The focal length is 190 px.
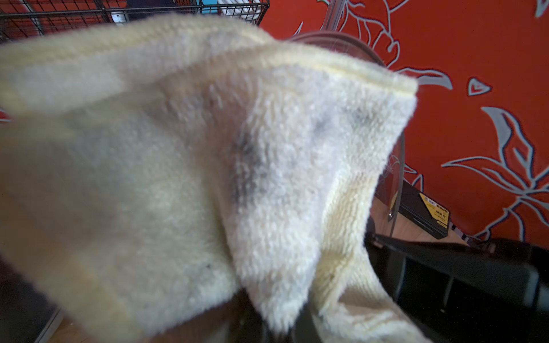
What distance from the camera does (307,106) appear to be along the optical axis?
5.6 centimetres

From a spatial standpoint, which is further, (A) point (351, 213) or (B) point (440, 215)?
(B) point (440, 215)

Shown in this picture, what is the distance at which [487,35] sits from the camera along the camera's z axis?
1.285 feet

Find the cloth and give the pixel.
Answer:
(246, 166)

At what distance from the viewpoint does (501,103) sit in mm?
421

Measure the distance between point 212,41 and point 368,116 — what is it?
2.15 inches

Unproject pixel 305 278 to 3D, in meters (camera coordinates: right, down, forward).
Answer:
(0.010, 0.036, 0.066)

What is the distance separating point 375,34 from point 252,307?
70.0 centimetres

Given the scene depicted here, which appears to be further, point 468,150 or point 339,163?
point 468,150

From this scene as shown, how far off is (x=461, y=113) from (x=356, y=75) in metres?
0.615

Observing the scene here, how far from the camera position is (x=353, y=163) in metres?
0.072

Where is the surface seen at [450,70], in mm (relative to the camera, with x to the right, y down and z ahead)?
(415, -215, 461)

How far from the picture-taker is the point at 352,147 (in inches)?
2.75

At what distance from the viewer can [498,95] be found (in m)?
0.419

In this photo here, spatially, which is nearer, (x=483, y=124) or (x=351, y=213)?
(x=351, y=213)

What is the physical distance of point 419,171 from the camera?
0.619m

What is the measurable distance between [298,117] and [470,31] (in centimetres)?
59.3

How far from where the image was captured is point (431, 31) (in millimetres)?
455
